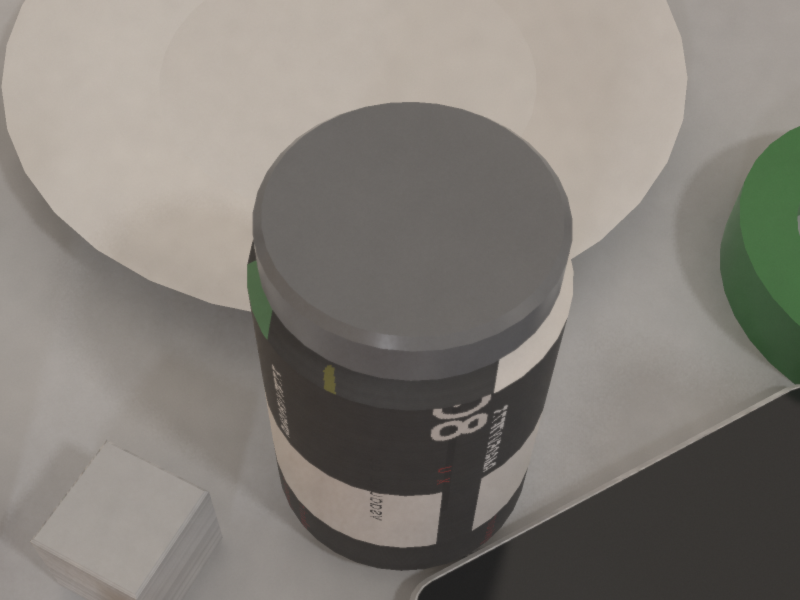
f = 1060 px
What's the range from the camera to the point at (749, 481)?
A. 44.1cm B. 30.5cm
B
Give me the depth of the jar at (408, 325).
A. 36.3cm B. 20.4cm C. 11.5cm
B
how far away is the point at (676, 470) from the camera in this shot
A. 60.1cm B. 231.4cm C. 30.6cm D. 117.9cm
C
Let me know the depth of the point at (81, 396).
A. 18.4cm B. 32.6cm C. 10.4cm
B
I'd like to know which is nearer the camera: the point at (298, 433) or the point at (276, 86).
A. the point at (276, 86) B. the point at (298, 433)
B
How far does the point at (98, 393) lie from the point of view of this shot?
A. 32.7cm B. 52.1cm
A
